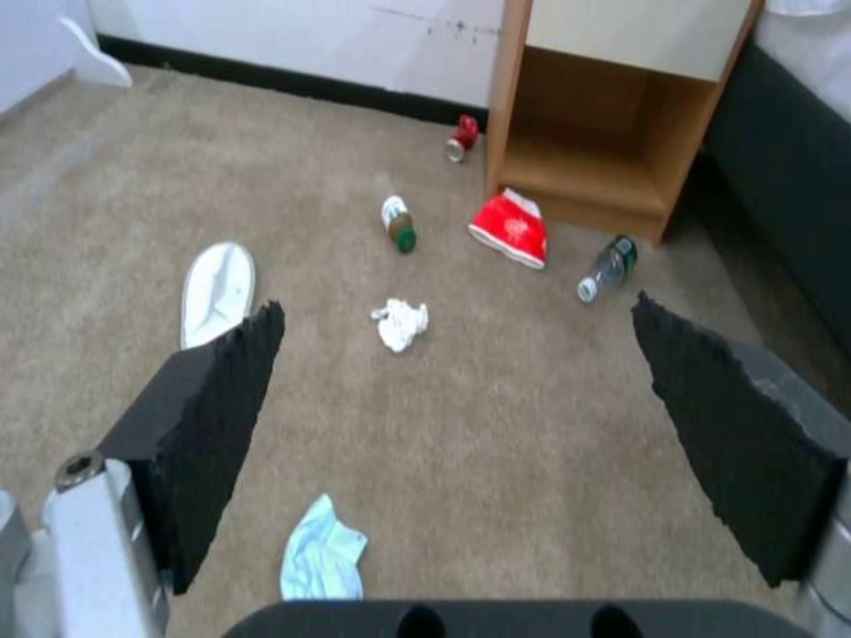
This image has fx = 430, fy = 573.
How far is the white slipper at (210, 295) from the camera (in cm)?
65.4
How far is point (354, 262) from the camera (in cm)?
81.7
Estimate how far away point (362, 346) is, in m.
0.701
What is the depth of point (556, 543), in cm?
55.0
